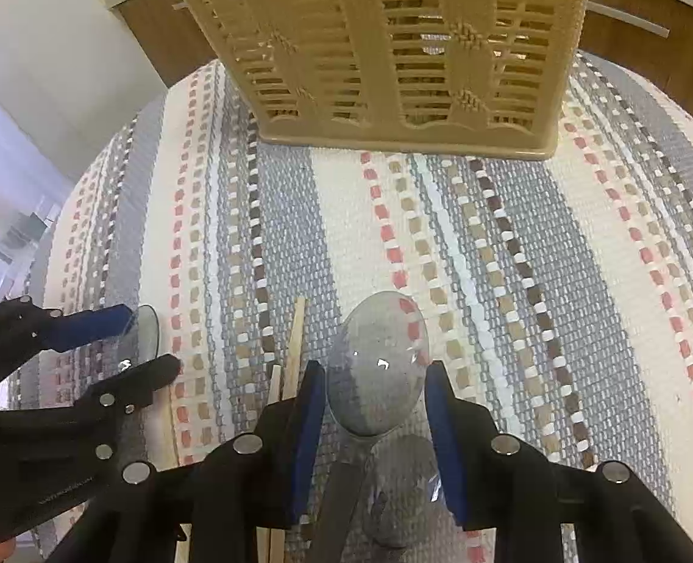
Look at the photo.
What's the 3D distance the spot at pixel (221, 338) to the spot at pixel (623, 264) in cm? 20.4 centimeters
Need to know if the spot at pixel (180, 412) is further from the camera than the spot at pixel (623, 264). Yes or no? yes
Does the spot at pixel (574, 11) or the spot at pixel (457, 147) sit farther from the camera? the spot at pixel (457, 147)
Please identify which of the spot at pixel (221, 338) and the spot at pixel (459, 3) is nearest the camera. the spot at pixel (459, 3)
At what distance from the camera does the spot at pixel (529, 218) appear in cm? 16.7 centimeters
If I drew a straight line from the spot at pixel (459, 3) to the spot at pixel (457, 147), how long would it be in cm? 8.7 centimeters
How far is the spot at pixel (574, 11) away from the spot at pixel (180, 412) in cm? 25.4 centimeters
